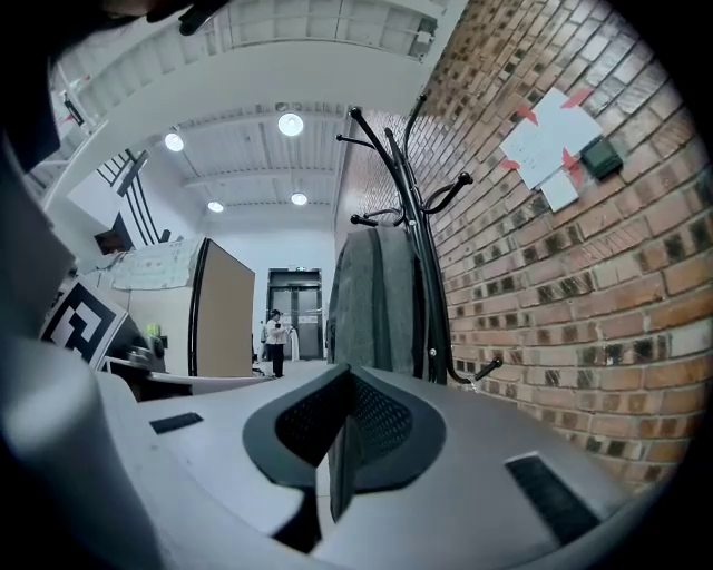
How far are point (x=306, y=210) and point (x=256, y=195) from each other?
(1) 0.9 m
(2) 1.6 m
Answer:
(2) 1.6 m
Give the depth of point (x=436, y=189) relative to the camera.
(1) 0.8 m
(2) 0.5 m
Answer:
(1) 0.8 m
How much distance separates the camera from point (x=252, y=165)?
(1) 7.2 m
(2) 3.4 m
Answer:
(2) 3.4 m
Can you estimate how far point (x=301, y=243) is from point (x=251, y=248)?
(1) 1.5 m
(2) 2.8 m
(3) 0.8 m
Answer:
(1) 1.5 m
